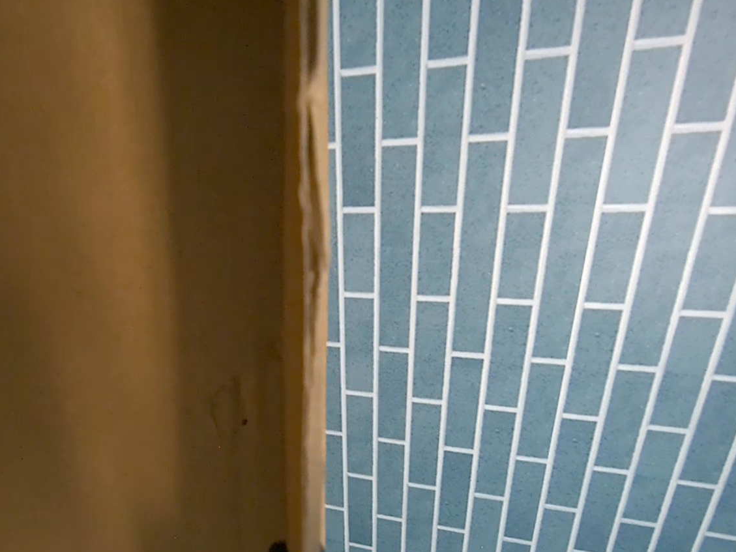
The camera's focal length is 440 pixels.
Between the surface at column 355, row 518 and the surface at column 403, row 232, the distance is 40 cm.
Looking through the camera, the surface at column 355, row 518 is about 63 cm away.
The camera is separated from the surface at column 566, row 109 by 45 cm.
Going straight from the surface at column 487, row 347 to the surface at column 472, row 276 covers 8 cm.
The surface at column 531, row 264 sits 49 cm from the camera.
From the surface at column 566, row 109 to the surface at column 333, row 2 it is 23 cm.
